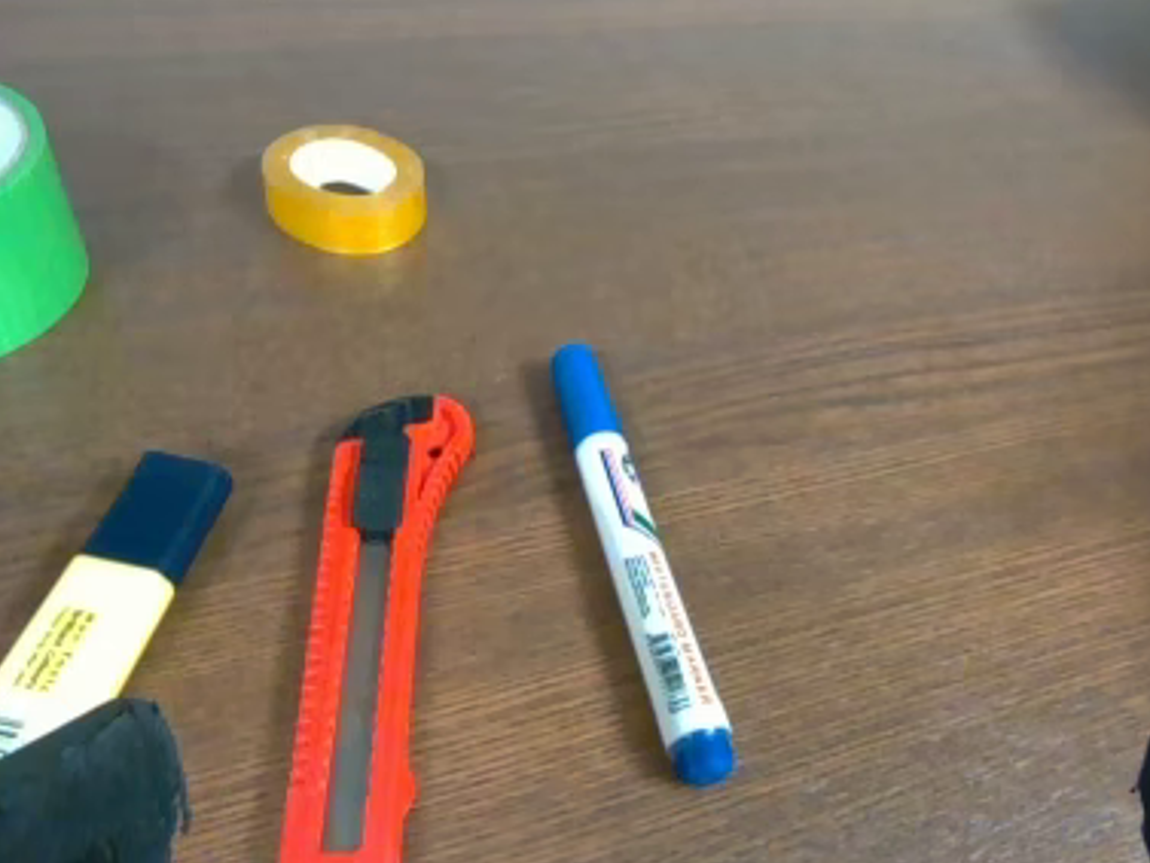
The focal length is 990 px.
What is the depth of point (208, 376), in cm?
29.8
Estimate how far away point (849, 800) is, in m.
0.235
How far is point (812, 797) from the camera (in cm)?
23.5
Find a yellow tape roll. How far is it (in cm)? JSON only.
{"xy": [343, 175], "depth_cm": 36.4}
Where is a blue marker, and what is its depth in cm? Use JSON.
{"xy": [693, 727], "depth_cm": 22.7}
